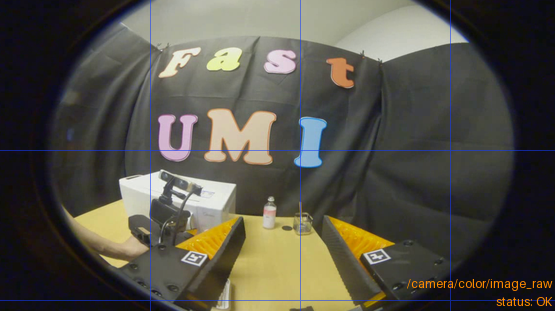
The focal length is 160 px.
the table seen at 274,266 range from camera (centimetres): 41.0
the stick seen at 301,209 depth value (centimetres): 72.5
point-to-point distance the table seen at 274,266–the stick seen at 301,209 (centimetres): 36.7
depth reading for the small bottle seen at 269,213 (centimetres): 69.1
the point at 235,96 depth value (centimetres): 75.1
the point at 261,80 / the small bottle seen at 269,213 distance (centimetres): 78.6
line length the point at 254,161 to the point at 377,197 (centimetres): 73.5
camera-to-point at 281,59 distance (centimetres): 74.9
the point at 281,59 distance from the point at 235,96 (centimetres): 37.6
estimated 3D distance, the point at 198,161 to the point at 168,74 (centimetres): 72.6
